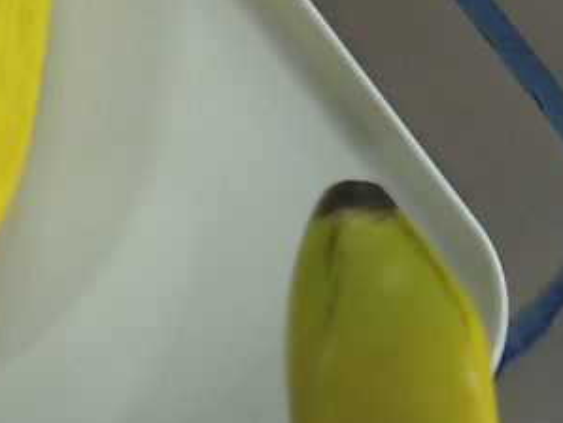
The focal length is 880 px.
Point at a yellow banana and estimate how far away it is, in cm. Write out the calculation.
Position in the image: (390, 376)
Endpoints: (289, 400), (492, 384)
Apparent size = √((492 - 289)² + (400 - 384)²) = 204 px
Real size ≈ 2.7 cm
Distance = focal length · real size / apparent size = 880 · 2.7 / 204 = 11.6 cm
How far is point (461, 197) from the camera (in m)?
0.258
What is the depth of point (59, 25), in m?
0.234
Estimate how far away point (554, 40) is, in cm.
27.0
